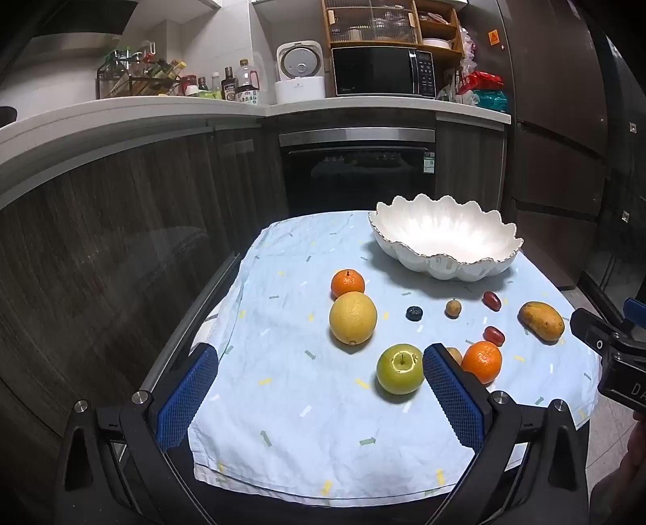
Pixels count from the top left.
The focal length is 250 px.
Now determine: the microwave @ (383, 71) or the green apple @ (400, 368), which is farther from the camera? For the microwave @ (383, 71) versus the green apple @ (400, 368), the deeper object is the microwave.
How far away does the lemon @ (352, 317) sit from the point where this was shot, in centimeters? The lemon @ (352, 317) is at a depth of 25.1cm.
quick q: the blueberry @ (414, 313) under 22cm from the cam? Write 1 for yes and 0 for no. 0
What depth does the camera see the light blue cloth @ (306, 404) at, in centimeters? Looking through the camera, the light blue cloth @ (306, 404) is about 21.3cm away.
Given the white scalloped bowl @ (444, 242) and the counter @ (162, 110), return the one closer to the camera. Out of the white scalloped bowl @ (444, 242) and the counter @ (162, 110), closest to the camera is the counter.
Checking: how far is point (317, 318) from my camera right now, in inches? Relative to the camera, point (317, 318) sits at a depth of 12.4in.
